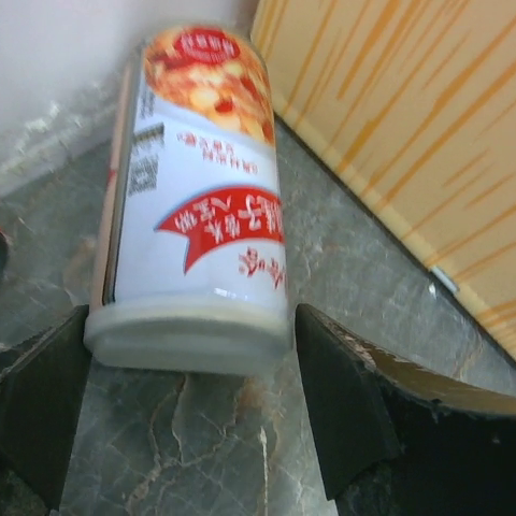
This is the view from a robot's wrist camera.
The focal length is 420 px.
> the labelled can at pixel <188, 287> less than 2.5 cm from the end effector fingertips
no
